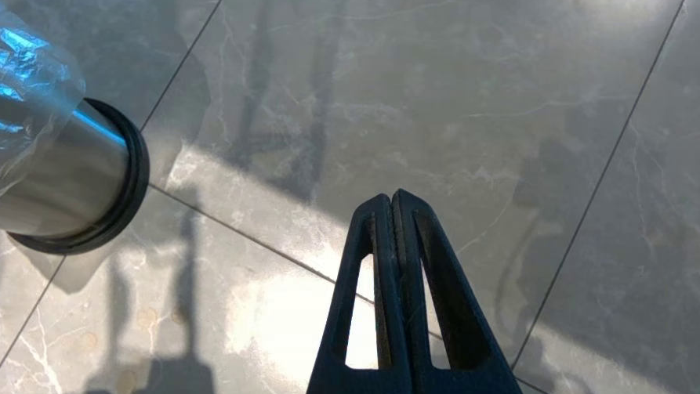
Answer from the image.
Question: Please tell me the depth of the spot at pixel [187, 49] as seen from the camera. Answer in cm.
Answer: 74.3cm

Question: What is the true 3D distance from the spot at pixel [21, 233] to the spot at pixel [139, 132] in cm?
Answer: 19.9cm

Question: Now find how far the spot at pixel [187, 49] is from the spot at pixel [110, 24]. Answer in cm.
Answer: 12.9cm

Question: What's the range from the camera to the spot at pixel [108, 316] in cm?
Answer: 66.1cm

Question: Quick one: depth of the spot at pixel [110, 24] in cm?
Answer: 76.3cm

